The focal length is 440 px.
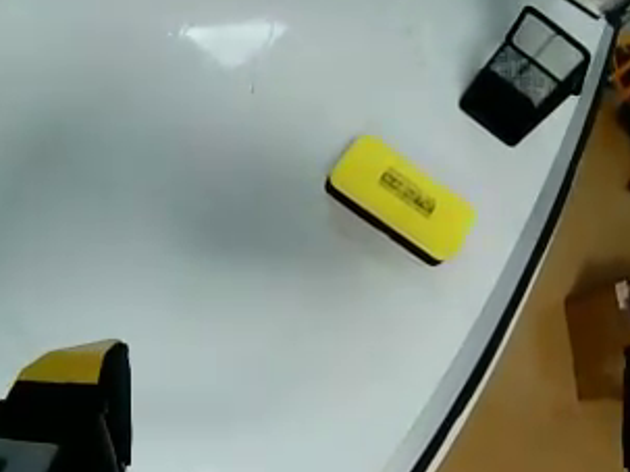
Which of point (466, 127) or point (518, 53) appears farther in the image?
point (466, 127)

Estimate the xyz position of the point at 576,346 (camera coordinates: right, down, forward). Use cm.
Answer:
(78.6, 37.5, 115.7)

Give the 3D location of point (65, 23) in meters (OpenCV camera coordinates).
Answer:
(-0.246, -0.185, 0.332)

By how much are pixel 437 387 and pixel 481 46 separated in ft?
1.17

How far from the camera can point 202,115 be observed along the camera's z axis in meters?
0.33

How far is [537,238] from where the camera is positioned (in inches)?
14.04

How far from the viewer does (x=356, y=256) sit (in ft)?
1.05

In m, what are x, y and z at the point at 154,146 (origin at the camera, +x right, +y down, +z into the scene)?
(-0.124, -0.064, 0.316)

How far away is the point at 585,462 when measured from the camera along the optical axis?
3.471 ft

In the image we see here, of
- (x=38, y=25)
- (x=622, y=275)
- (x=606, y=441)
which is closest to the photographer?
(x=38, y=25)

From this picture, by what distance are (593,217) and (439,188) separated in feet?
4.57

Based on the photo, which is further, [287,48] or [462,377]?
[287,48]

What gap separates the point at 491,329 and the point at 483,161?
0.15 meters

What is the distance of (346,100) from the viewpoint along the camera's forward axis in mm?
364

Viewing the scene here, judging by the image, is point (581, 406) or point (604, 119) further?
point (604, 119)

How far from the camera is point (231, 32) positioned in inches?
14.37

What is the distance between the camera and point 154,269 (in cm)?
28.8

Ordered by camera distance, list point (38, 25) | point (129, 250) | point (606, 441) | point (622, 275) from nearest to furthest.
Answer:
point (129, 250)
point (38, 25)
point (606, 441)
point (622, 275)

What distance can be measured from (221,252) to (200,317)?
0.156ft

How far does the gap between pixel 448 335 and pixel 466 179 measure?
0.452ft

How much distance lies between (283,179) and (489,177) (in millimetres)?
184

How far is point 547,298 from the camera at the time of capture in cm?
122.5

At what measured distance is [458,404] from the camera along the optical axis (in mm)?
297
